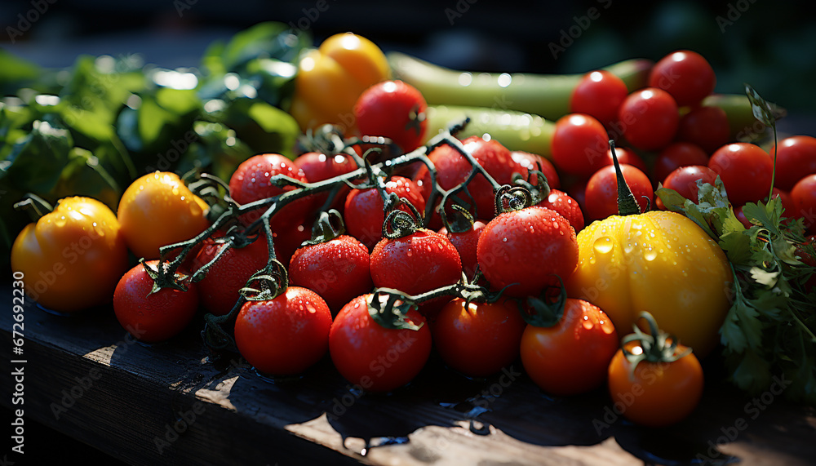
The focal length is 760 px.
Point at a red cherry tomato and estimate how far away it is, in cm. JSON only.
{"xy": [377, 348], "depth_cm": 30.6}
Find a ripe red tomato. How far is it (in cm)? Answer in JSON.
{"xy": [463, 168], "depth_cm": 38.0}
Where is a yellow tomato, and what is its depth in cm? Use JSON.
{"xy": [654, 275], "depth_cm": 31.7}
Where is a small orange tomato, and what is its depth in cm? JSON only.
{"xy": [654, 379], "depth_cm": 28.1}
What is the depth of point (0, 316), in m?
0.39
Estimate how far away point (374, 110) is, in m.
0.43
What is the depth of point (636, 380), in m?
0.28
